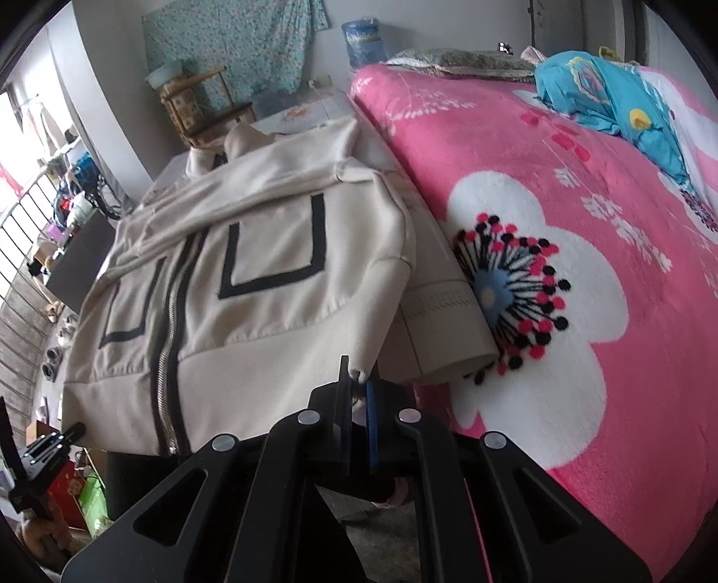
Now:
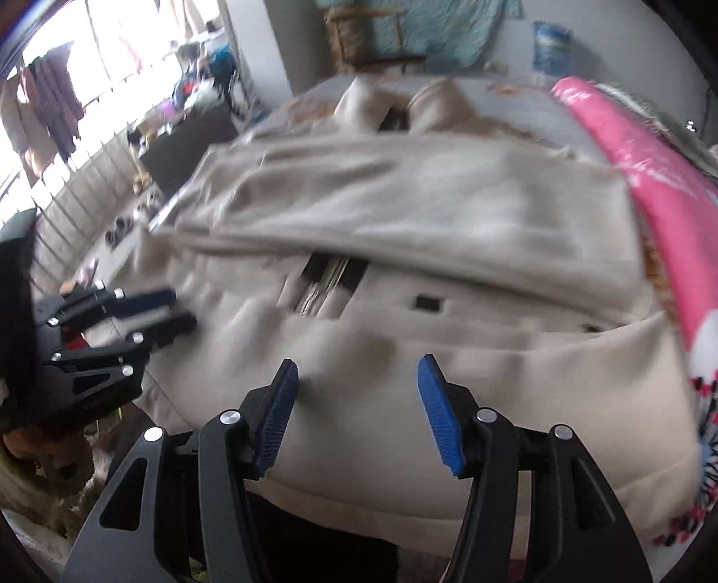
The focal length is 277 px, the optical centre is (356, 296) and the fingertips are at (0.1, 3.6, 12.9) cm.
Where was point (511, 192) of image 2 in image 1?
[273, 165]
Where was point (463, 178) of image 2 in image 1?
[249, 172]
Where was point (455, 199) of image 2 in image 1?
[245, 183]
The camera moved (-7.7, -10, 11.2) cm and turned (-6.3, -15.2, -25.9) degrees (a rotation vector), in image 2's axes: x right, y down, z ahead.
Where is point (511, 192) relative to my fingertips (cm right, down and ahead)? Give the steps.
In image 1: (273, 165)
Lens distortion: too large to triangulate
Depth ≈ 17.8 cm
Right of the camera ≈ 12.0 cm
Down from the camera ≈ -8.0 cm
Offset = (right, down, depth) − fingertips = (12.0, -8.0, 17.8) − (0.1, 3.6, 12.9) = (11.9, -11.6, 4.9) cm
Between the fingers? no
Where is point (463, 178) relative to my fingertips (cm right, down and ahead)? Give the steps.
In image 1: (249, 172)
Lens distortion: too large to triangulate
Depth ≈ 19.4 cm
Right of the camera ≈ 8.5 cm
Down from the camera ≈ -9.4 cm
Offset = (right, down, depth) − fingertips = (8.5, -9.4, 19.4) − (0.1, 3.6, 12.9) = (8.4, -13.0, 6.5) cm
Between the fingers? no
